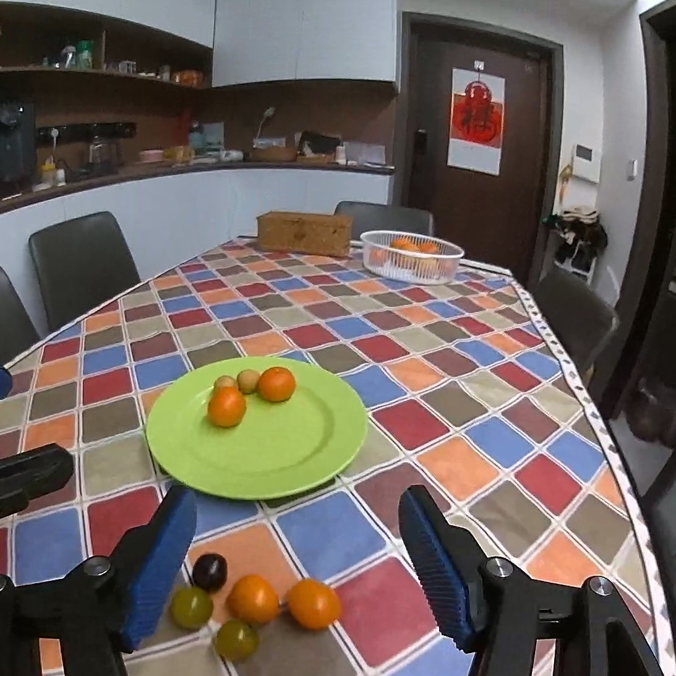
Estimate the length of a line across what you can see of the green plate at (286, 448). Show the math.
Actual size ~ 21.9 cm
Opposite edges: (146, 428), (366, 428)
Apparent size = 366 - 146 = 220 px
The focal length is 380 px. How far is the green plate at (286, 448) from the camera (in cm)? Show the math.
Distance from the camera = focal length * actual size / apparent size = 380 * 21.9 / 220 = 37.8 cm
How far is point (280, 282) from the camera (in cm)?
79.6
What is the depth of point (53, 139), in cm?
113.8
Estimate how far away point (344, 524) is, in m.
0.297
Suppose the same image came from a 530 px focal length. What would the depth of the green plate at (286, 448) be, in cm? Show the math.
Distance from the camera = focal length * actual size / apparent size = 530 * 21.9 / 220 = 52.8 cm
